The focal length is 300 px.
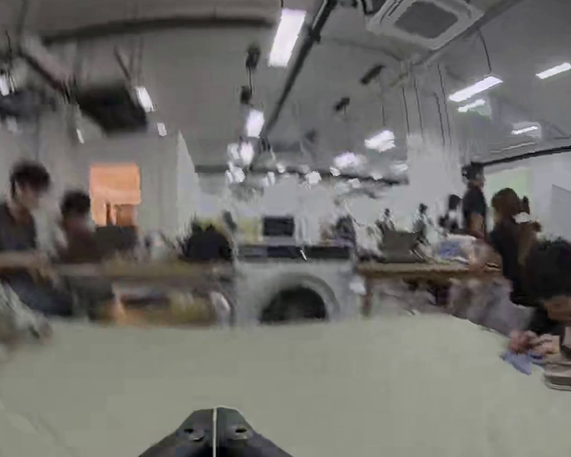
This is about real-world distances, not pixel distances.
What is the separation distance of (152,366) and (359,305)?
1.16 m

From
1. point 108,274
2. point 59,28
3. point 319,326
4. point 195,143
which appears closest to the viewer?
point 319,326

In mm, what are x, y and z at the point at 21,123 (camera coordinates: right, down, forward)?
(-5021, -2402, 4321)

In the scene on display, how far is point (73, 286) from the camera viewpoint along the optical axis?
1344 millimetres

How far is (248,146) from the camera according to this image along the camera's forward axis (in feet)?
25.49

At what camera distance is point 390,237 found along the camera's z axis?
193.5cm

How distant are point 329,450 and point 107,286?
1.37 m

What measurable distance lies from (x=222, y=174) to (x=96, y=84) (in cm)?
395.1

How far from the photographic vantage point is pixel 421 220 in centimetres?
525.0

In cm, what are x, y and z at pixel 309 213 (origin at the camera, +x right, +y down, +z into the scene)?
(65.7, -41.7, 831.5)

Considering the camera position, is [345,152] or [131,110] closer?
[131,110]

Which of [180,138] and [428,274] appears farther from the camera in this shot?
[180,138]

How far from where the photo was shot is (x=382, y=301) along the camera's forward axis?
418.5 cm

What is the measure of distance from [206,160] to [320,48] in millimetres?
3921

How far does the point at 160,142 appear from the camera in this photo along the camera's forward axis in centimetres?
585.6

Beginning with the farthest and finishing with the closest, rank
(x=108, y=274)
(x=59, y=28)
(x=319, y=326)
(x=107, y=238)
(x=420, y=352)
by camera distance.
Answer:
(x=59, y=28)
(x=107, y=238)
(x=108, y=274)
(x=319, y=326)
(x=420, y=352)

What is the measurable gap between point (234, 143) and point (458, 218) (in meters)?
5.64

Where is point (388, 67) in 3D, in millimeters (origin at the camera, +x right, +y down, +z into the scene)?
(2711, -3985, 6833)

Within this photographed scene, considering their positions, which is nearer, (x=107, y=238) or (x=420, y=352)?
(x=420, y=352)

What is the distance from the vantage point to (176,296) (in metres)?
2.02

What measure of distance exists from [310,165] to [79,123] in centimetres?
572.5

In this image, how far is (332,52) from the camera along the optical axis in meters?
6.30

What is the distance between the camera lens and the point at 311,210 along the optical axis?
8351 millimetres
